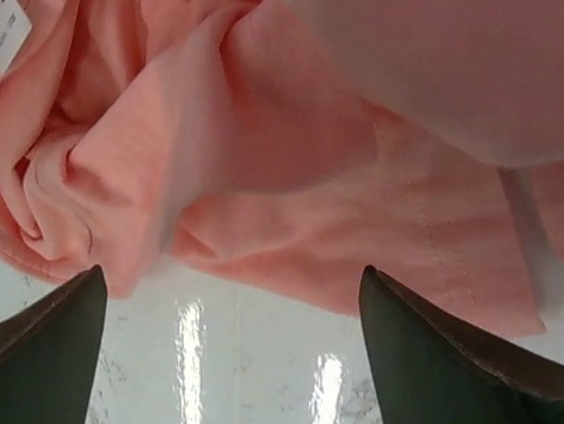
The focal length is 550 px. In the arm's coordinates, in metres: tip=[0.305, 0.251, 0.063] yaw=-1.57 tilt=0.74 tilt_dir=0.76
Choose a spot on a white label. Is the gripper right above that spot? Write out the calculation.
White label: at (6, 21)
Going straight down, the gripper lands at: (302, 231)
Error right in the picture ≈ -0.088 m
Error up in the picture ≈ 0.067 m
Picture right, in the arm's axes = (cos(yaw), sin(yaw)) = (cos(-1.57), sin(-1.57)) = (0.001, -1.000)
Picture up, in the arm's axes = (-sin(yaw), cos(yaw)) = (1.000, 0.001)
Move = error right × picture right + error up × picture up = -0.088 × (0.001, -1.000) + 0.067 × (1.000, 0.001) = (0.067, 0.088) m
New position = tip + move = (0.305, 0.251) + (0.067, 0.088) = (0.372, 0.339) m
Distance to move = √(0.067² + 0.088²) = 0.111 m
Lined up (within 0.02 m)? 0.111 ≥ 0.02, so no
